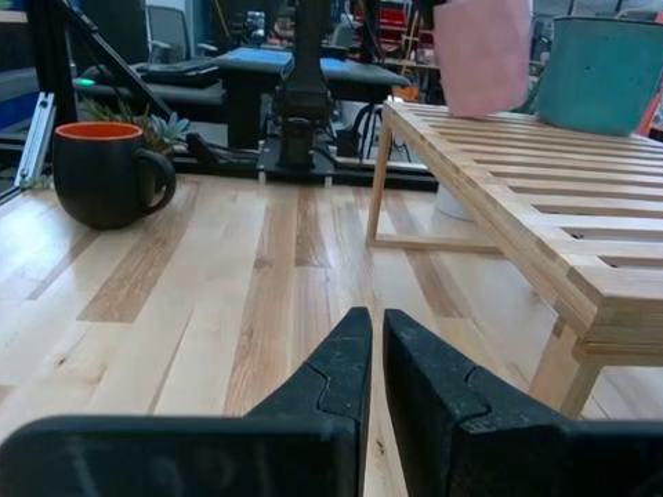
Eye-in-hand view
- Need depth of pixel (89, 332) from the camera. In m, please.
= 0.363
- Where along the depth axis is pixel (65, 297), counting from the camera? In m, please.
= 0.402
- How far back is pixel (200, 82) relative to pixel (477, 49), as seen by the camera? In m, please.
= 0.783
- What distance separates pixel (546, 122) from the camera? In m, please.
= 0.470
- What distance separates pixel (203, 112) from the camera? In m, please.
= 1.100
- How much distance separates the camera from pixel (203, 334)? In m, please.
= 0.374
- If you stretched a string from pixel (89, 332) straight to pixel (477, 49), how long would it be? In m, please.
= 0.413
